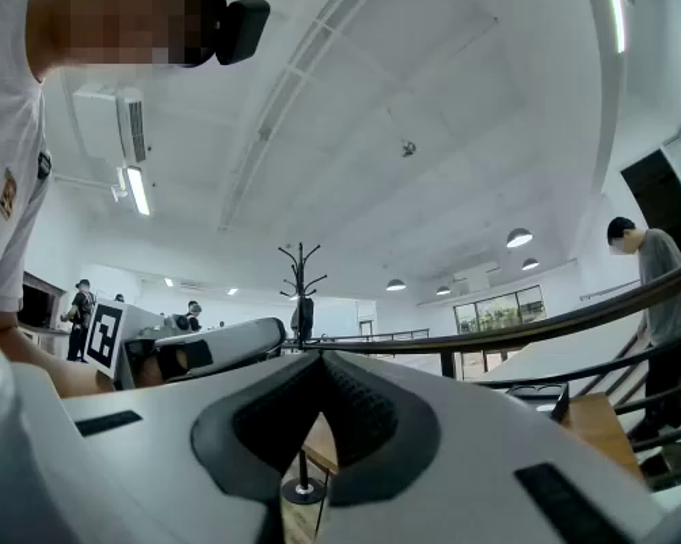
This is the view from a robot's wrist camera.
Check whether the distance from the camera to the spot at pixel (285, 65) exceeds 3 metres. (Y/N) N
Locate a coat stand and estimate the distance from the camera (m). (300, 286), 1.57 metres
